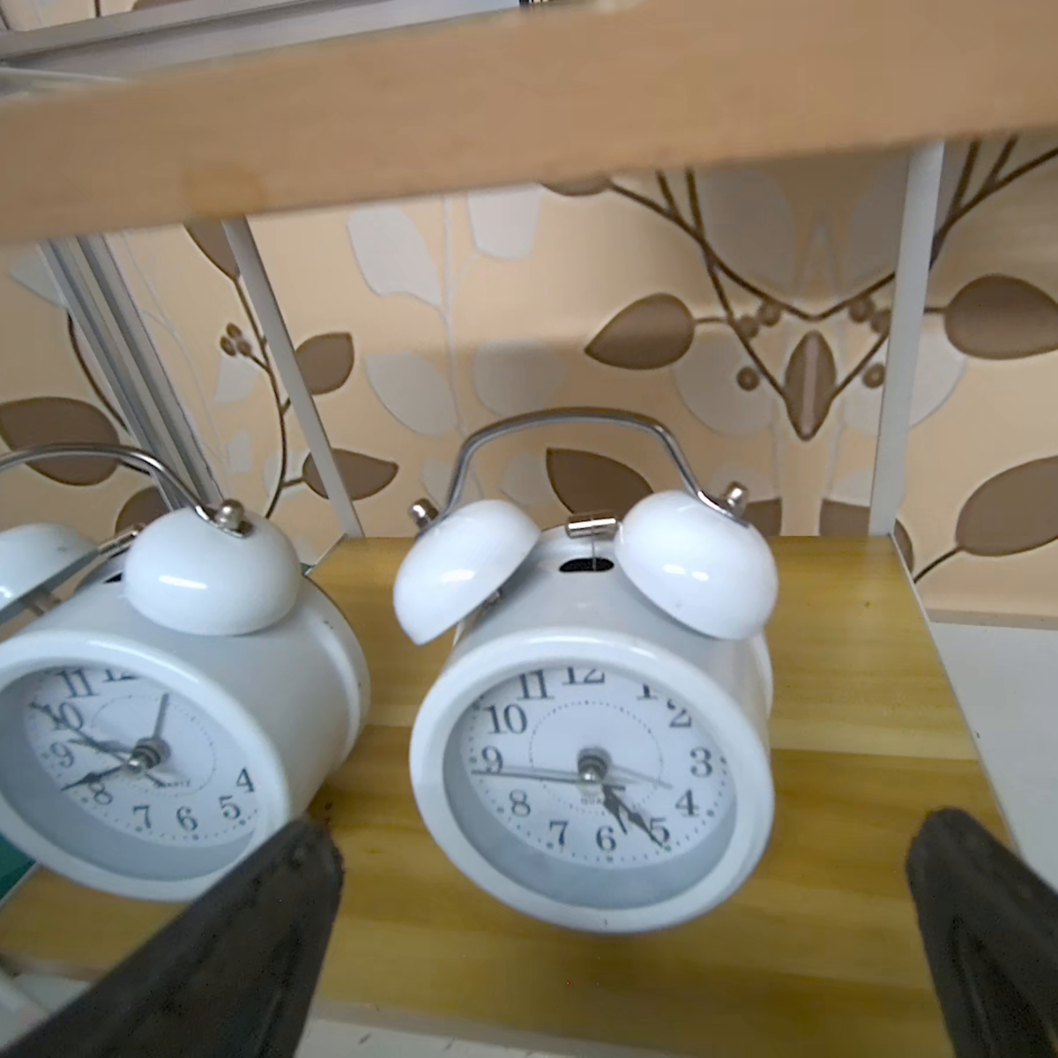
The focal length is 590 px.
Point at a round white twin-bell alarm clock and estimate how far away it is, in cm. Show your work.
Pixel: (150, 729)
Edges: (30, 854), (225, 502)
Size in pixels = sqrt((225 - 30)**2 + (854 - 502)**2) = 402 px
True size ~ 9.9 cm
Distance from the camera = focal length * true size / size in pixels = 590 * 9.9 / 402 = 14.5 cm
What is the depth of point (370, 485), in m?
0.571
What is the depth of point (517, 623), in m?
0.124
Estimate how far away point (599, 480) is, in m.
0.516
